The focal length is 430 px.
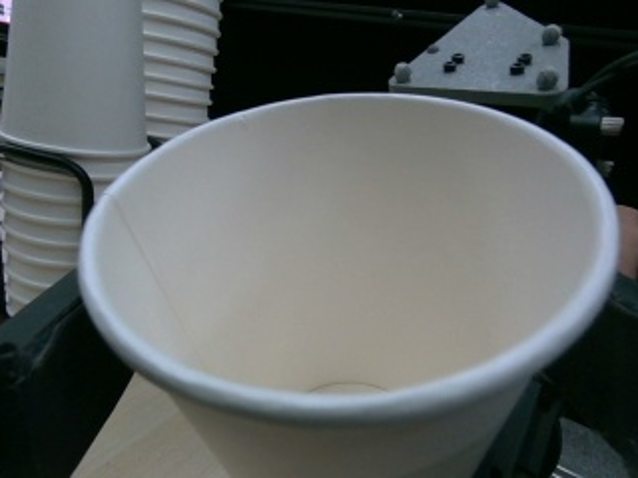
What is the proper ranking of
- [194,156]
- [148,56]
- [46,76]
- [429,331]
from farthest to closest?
[148,56] → [46,76] → [429,331] → [194,156]

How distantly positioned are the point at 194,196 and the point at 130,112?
0.661ft

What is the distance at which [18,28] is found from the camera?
22.5cm

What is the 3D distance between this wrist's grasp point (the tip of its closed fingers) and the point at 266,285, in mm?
19

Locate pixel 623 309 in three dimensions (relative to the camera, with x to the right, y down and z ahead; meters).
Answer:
(0.047, 0.011, 0.068)

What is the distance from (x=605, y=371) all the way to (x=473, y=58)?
0.386 ft

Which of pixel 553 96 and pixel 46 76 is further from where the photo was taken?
pixel 46 76

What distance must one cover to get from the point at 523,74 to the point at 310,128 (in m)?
0.08

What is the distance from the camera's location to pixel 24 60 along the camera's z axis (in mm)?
226

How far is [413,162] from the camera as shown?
0.331 ft

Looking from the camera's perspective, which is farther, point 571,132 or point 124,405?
point 124,405

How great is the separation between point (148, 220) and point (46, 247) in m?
0.21

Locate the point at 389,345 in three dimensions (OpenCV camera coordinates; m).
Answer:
(0.021, 0.032, 0.129)

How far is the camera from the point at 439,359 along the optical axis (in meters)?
0.11

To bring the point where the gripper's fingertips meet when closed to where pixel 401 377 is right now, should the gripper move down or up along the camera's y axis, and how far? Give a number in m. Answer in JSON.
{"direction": "down", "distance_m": 0.034}

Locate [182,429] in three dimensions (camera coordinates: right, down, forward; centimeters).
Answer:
(-7.6, 10.7, 23.8)

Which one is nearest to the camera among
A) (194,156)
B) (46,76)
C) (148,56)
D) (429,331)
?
(194,156)

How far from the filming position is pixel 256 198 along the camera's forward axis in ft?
0.34

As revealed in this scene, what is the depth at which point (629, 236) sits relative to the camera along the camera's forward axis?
0.612 ft

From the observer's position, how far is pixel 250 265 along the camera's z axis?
108 millimetres

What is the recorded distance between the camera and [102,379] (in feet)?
0.25

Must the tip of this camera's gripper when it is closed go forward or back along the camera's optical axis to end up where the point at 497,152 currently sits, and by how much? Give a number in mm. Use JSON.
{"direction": "back", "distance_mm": 27}

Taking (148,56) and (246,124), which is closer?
(246,124)

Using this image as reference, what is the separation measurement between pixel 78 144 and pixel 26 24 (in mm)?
66

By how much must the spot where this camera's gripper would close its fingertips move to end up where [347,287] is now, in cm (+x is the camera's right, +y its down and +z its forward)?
(0.3, 0.6, 1.1)

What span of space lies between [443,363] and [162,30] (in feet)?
0.94

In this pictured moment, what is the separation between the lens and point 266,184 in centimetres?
10.4
